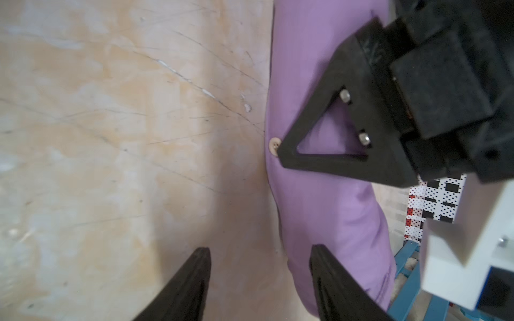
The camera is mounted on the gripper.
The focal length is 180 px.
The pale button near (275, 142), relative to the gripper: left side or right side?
Right.
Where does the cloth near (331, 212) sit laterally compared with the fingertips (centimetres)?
Right 4.9 centimetres.
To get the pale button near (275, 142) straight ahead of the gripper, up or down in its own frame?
Up.
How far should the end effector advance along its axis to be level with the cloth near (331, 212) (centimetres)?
3.3 centimetres.
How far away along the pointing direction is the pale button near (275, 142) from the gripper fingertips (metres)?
0.066 metres.
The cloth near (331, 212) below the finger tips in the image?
No.
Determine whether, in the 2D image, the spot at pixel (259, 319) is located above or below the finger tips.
Below.
